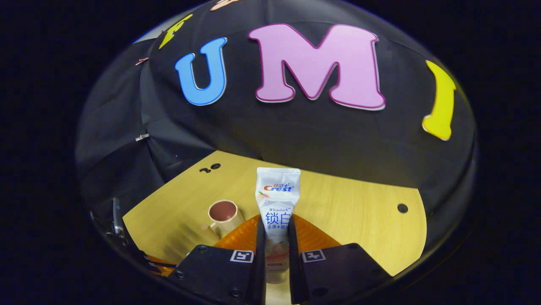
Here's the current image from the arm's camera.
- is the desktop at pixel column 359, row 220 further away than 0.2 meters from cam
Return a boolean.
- True
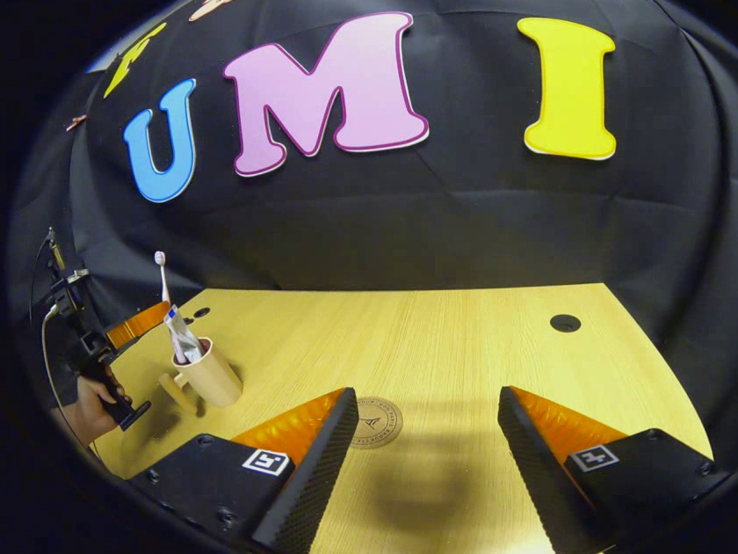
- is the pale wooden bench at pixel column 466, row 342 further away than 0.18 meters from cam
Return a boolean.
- True
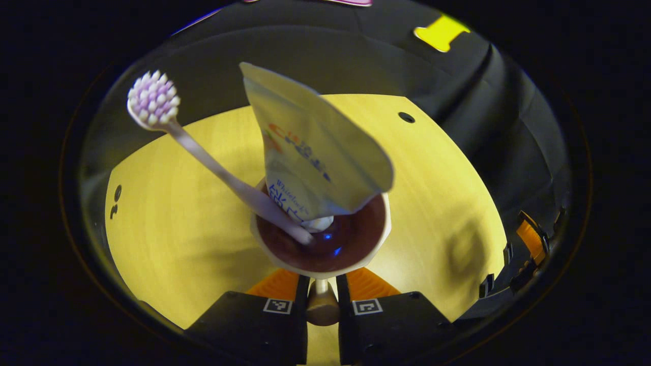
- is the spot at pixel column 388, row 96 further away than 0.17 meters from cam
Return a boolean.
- True
